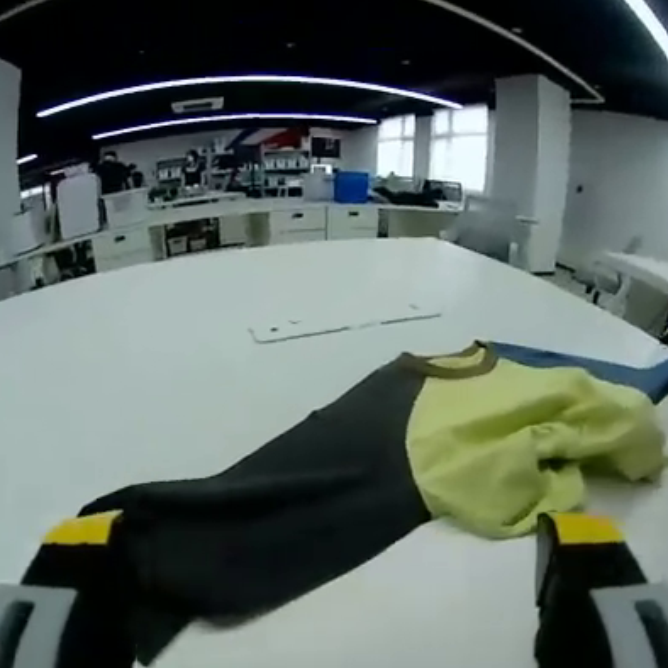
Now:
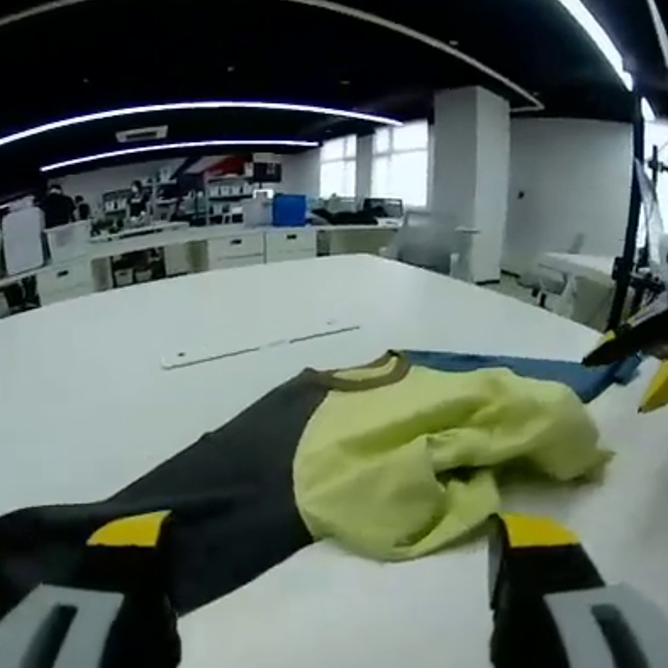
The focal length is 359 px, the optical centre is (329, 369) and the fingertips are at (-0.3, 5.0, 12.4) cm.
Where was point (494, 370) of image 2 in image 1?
[572, 369]
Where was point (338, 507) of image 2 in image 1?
[455, 488]
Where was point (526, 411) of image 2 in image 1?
[611, 412]
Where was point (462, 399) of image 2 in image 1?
[556, 396]
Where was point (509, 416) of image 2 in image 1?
[595, 415]
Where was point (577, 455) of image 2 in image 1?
[646, 457]
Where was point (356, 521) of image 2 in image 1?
[473, 501]
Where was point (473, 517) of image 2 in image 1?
[563, 504]
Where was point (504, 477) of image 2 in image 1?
[585, 471]
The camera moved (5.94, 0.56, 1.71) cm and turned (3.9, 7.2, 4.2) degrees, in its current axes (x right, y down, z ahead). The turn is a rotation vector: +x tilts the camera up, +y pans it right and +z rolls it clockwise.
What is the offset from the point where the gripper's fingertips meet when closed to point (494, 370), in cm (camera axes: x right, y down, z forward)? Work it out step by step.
Same point in image 1: (572, 369)
Lens distortion: too large to triangulate
Estimated depth: about 27.4 cm
Right of the camera: about 13.6 cm
Down from the camera: about 0.1 cm
From the fingertips = (right, down, depth) - fingertips = (13.6, 0.1, 27.4) - (-0.3, 5.0, 12.4) = (13.9, -4.9, 15.0) cm
Between the fingers? no
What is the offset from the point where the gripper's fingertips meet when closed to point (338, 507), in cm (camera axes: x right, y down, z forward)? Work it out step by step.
Same point in image 1: (455, 488)
Lens distortion: too large to triangulate
Estimated depth: about 22.4 cm
Right of the camera: about 0.6 cm
Down from the camera: about 9.1 cm
From the fingertips = (right, down, depth) - fingertips = (0.6, 9.1, 22.4) - (-0.3, 5.0, 12.4) = (0.9, 4.1, 10.0) cm
Between the fingers? no
